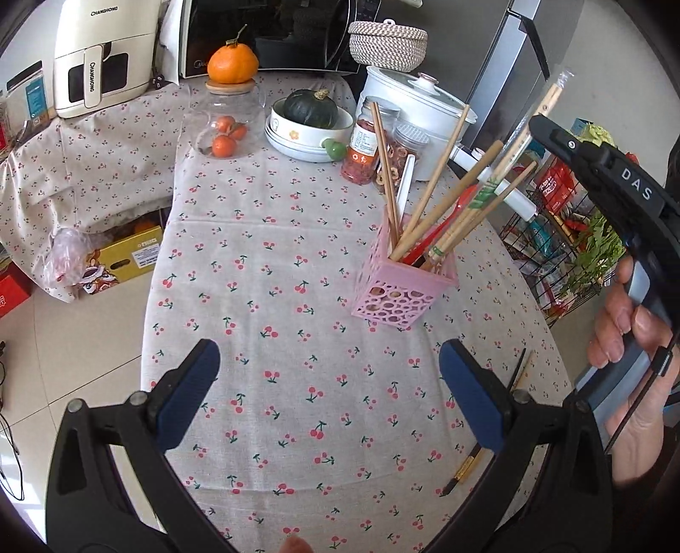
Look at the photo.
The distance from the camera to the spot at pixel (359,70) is 0.587 m.
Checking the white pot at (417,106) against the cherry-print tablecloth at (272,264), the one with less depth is the cherry-print tablecloth.
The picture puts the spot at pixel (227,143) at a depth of 0.376 m.
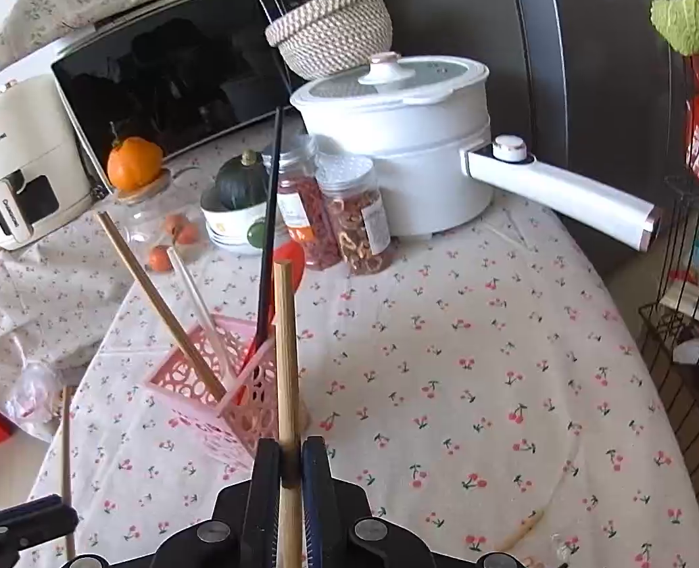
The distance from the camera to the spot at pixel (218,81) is 0.595 m.
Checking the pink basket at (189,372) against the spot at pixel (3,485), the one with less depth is the pink basket at (189,372).
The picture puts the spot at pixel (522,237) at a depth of 0.458 m.
